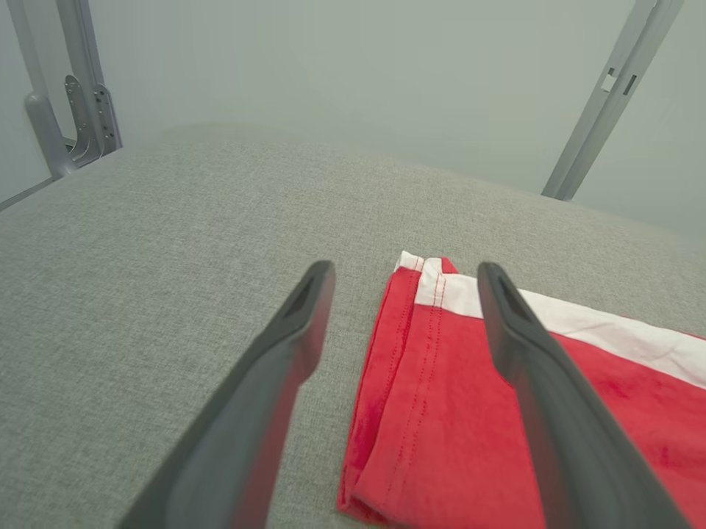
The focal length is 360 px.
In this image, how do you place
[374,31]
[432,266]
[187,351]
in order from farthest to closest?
[374,31] > [432,266] > [187,351]

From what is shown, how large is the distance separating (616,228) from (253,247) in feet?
1.177

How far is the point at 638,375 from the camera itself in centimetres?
19.6

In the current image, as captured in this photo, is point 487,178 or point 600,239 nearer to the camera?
point 600,239

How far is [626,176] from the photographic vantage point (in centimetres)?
62.8

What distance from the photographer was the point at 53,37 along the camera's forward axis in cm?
65.5

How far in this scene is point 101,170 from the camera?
30.4 centimetres

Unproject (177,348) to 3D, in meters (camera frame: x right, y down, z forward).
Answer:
(-0.085, 0.041, 0.187)

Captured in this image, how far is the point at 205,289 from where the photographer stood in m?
0.216

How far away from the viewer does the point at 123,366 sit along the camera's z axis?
17.7 centimetres

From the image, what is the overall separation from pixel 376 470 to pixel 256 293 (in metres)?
0.118

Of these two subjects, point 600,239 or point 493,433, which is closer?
point 493,433

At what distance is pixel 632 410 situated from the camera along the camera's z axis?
182 millimetres

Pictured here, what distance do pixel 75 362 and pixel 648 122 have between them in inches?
32.02

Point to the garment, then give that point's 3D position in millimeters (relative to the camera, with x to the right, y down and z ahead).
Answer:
[432, 383], at (41, 60, 180)

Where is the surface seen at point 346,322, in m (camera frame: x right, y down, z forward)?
(-0.003, 0.033, 0.207)

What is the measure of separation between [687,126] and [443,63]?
1.472 ft

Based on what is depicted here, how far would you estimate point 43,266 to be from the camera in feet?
0.712
